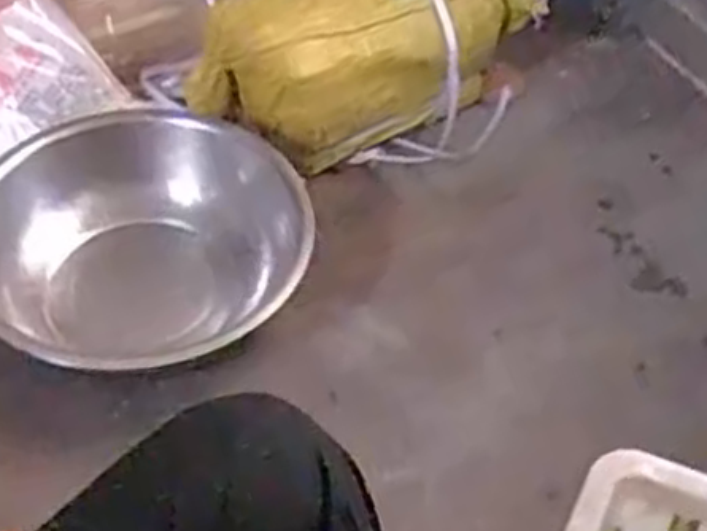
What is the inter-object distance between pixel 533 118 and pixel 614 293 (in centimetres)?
30.8

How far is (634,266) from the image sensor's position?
4.159 feet

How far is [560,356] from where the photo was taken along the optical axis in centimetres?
115.0

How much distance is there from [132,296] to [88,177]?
0.482ft

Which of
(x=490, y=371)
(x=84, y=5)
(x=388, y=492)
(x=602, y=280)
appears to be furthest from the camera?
(x=84, y=5)

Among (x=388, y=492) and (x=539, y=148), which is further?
(x=539, y=148)

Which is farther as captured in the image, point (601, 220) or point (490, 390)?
point (601, 220)

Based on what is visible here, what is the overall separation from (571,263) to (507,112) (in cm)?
24.5

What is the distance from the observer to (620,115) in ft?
4.774

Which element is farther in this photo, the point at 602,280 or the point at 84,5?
the point at 84,5

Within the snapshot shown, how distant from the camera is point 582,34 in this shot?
156.0cm

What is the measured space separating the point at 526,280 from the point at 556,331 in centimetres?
8.3

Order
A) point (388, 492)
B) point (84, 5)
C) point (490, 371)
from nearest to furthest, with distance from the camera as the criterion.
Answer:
point (388, 492), point (490, 371), point (84, 5)

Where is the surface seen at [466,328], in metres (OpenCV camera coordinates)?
(0.120, 0.068, 1.173)

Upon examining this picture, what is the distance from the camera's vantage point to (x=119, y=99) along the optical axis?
4.285 feet

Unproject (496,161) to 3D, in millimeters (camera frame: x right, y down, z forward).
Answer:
(177, -129, 1373)

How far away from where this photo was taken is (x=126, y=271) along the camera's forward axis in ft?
3.909

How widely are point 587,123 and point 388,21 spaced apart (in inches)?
12.79

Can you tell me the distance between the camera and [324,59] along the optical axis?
1.255 metres

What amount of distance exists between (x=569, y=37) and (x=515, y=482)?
2.500 ft

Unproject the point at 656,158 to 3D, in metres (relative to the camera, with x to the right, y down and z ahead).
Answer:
(0.379, -0.133, 1.399)

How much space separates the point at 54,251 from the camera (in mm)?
1177

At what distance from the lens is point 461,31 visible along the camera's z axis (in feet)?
4.443
